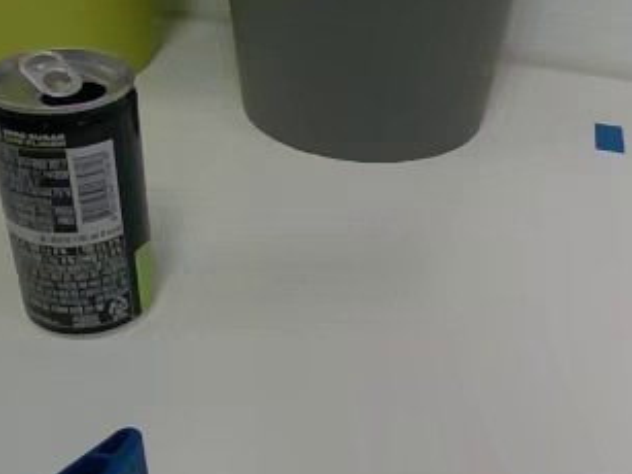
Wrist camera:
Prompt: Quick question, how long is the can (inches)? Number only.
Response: 4.3

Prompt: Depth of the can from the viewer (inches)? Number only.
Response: 11.2

